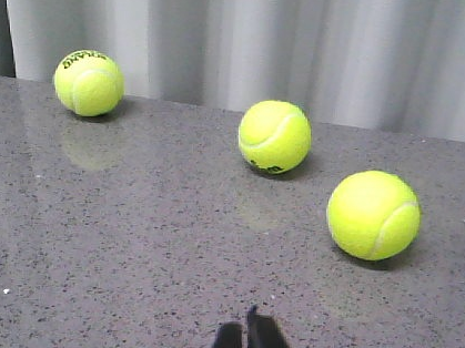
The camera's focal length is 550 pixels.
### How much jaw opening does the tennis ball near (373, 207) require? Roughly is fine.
Maybe 7 centimetres.

